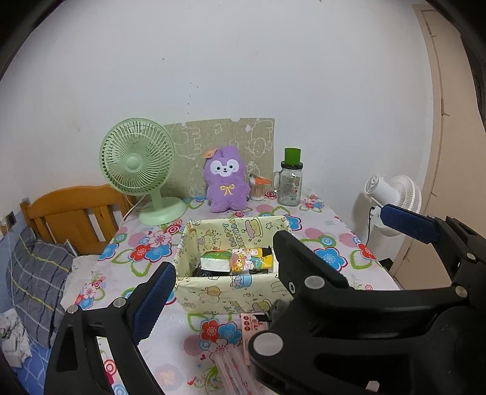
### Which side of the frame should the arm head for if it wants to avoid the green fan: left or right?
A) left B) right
B)

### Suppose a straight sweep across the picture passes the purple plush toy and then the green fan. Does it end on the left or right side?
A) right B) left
B)

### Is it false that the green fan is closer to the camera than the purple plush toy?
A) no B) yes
A)

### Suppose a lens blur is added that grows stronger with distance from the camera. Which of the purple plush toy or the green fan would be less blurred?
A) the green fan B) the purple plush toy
A)

